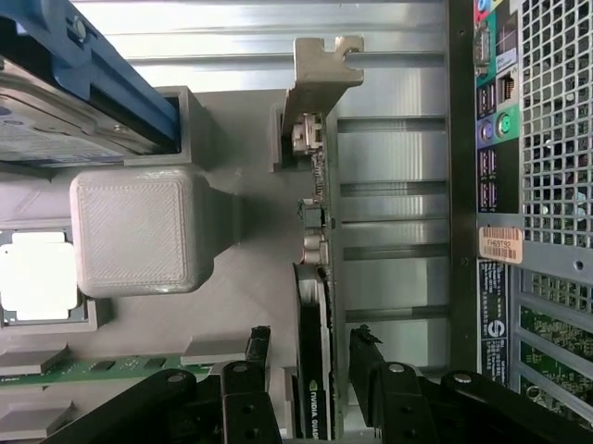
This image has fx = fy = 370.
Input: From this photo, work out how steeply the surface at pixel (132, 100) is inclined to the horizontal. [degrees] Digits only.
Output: 88
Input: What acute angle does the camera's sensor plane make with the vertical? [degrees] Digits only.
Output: 85
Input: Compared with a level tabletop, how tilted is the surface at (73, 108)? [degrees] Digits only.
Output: 89
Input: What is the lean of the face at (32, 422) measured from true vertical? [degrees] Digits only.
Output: 4
